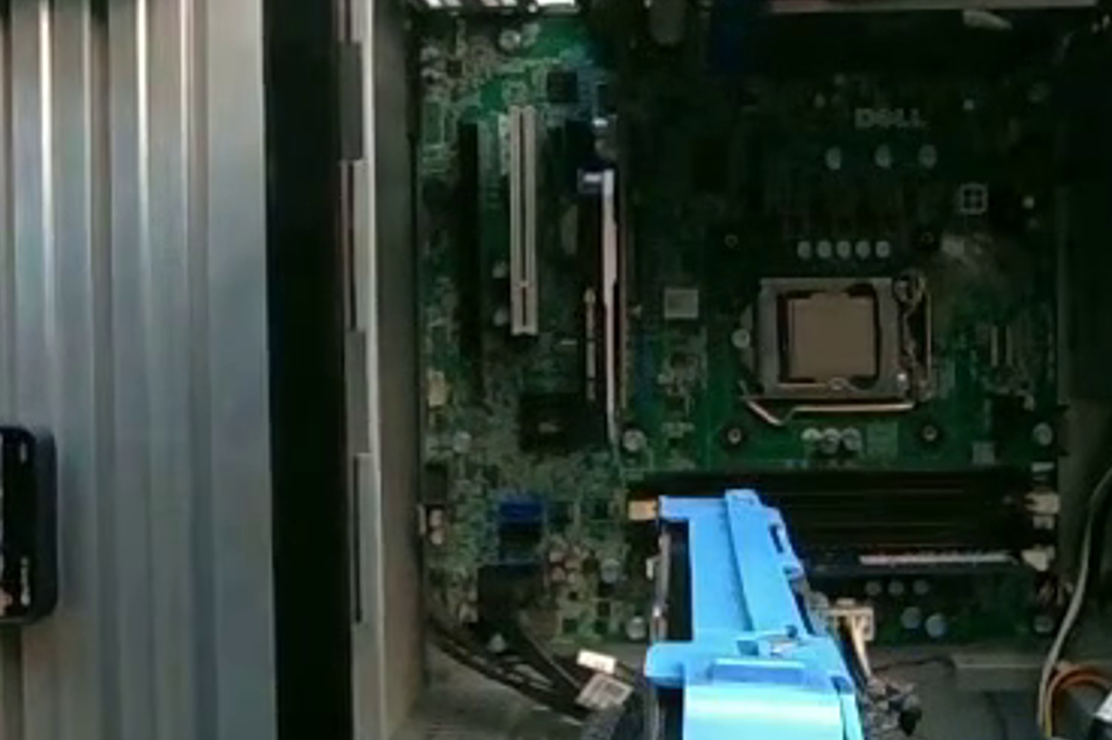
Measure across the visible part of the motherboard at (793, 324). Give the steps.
Physical size ≈ 24.2 cm
Endpoints: (421, 324), (1056, 324)
Apparent size = 1056 - 421 = 635 px
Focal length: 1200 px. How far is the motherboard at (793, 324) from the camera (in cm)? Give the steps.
Distance = focal length · physical size / apparent size = 1200 · 24.2 / 635 = 45.7 cm
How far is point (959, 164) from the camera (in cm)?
45.5
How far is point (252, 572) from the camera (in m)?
0.475
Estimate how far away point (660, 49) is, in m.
0.453
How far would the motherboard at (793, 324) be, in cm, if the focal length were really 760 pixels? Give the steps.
Distance = focal length · physical size / apparent size = 760 · 24.2 / 635 = 29.0 cm
